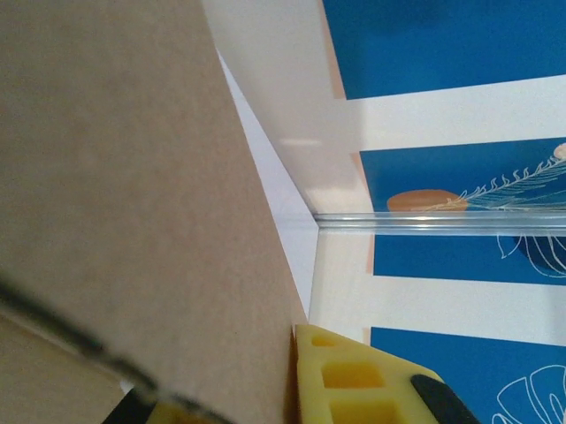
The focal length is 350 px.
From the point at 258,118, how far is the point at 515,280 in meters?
0.593

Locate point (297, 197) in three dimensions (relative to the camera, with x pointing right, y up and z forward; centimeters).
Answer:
(2.7, 2.7, 67.3)

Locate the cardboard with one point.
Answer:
(116,177)

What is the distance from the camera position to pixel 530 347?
0.637 meters

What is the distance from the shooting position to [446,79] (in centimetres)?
42.1

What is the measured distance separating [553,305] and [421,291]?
23.4 cm

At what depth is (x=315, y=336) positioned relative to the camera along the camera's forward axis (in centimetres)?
8.2

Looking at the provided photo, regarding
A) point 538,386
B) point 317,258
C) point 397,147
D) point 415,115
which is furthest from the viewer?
point 317,258

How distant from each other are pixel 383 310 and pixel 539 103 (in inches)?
18.68

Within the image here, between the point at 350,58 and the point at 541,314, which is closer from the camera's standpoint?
the point at 350,58

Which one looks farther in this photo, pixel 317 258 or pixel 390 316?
pixel 317 258

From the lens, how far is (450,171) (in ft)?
1.967

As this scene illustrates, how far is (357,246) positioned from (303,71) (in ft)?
1.574

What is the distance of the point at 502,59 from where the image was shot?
38.4 centimetres

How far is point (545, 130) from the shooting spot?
475 millimetres

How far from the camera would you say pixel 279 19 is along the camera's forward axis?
0.374 meters

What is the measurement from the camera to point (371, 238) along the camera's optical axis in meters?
0.812

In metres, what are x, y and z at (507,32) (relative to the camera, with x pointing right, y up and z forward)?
(0.230, 0.185, 0.354)
